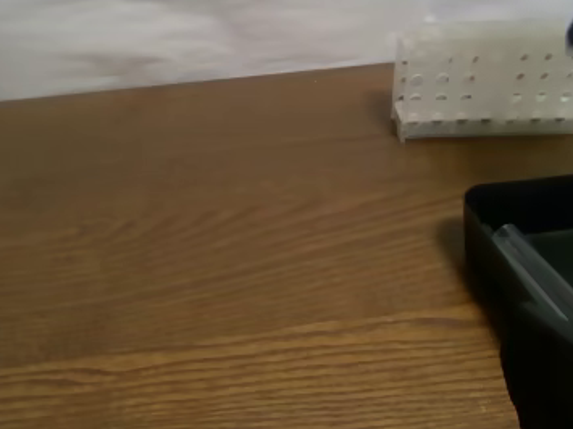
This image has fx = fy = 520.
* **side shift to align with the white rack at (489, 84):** Right by 196 mm.
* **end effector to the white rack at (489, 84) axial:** 382 mm.
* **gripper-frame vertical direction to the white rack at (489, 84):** Down.
